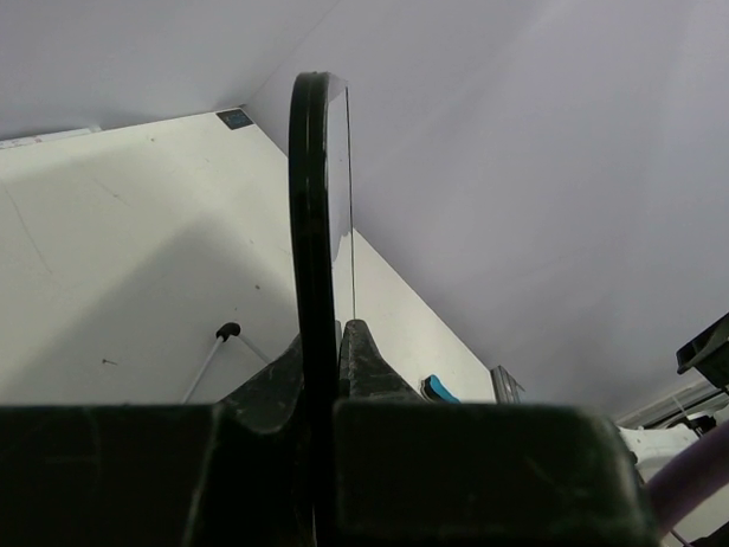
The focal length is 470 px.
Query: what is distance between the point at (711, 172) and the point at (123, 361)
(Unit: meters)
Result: 0.936 m.
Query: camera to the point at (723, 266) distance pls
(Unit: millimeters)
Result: 861 mm.
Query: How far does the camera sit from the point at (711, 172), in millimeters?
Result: 802 mm.
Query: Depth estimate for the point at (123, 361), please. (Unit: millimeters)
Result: 311 mm.
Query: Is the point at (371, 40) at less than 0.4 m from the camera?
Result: Nope.
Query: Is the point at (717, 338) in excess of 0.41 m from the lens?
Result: Yep.
